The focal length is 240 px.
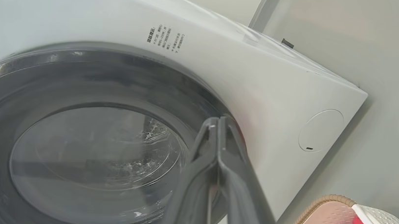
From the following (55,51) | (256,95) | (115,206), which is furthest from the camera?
(115,206)

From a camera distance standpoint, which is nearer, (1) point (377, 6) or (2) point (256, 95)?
(2) point (256, 95)

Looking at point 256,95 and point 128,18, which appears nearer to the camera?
point 128,18

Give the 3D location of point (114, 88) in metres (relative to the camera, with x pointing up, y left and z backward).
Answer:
(0.035, 0.129, -0.383)

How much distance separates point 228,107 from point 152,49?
0.167m

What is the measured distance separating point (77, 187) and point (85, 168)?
5.0cm

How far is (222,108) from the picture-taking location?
414mm

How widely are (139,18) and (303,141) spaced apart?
41.5 centimetres

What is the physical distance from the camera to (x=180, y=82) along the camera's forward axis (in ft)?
1.257

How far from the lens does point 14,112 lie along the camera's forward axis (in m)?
0.377

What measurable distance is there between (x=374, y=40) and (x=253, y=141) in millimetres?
397

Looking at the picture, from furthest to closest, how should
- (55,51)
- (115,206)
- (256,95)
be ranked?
(115,206) → (256,95) → (55,51)

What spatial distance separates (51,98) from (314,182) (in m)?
0.600

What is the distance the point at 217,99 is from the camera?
407mm

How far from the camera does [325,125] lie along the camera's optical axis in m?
0.512

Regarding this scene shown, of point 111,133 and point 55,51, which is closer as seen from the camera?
point 55,51

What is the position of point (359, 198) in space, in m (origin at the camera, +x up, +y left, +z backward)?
(-0.186, -0.343, -0.472)

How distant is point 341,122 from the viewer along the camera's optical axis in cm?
51.5

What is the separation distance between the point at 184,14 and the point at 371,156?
1.554 feet

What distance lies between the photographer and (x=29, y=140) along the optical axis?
1.392ft

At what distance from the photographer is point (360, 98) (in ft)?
1.627

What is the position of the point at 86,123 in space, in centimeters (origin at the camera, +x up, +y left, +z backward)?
(-2.1, 19.8, -44.8)

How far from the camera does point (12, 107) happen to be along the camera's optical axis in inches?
14.62
